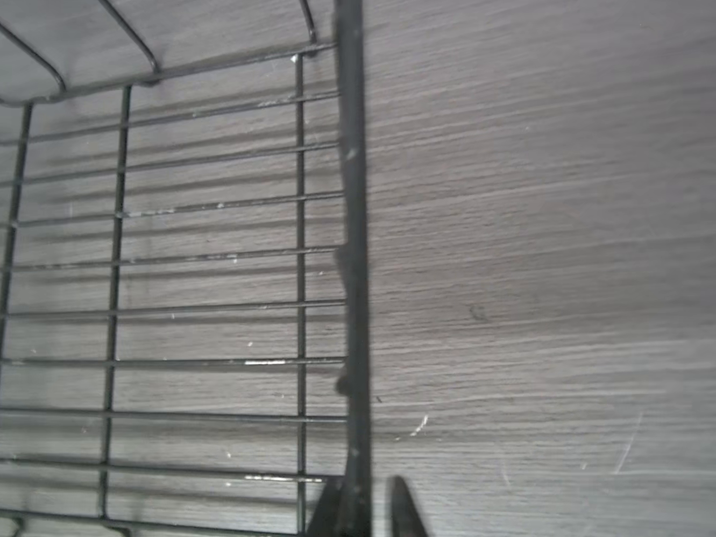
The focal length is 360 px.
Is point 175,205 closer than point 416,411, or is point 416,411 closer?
point 416,411

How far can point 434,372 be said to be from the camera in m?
0.178

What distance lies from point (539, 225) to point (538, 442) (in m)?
0.097

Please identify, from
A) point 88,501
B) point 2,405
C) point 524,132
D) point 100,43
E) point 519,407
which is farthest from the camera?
point 100,43

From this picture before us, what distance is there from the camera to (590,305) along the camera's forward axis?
0.546 feet

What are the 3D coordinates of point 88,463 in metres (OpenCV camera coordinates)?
(-0.159, 0.109, 0.212)

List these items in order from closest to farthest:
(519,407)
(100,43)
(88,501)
1. (519,407)
2. (88,501)
3. (100,43)

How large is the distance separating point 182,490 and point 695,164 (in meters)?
0.303

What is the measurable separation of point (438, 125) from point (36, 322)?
10.81 inches

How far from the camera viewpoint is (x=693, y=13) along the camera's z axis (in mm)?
178

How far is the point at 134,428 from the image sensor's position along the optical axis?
0.209m

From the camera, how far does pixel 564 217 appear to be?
0.577 feet

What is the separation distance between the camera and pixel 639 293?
163 millimetres

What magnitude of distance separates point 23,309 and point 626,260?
0.355 meters

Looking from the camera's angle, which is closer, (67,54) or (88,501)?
(88,501)

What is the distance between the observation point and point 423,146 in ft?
0.650

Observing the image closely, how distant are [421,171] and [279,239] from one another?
87mm

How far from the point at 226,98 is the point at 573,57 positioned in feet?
0.648

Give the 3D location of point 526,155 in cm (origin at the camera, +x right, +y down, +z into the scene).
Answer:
(8.7, -5.4, 18.5)

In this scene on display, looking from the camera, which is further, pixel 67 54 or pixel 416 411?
pixel 67 54

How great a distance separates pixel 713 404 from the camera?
0.149 m

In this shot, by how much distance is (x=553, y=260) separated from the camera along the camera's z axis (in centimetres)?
17.3

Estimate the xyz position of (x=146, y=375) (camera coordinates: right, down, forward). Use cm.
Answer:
(-12.4, 6.0, 21.2)
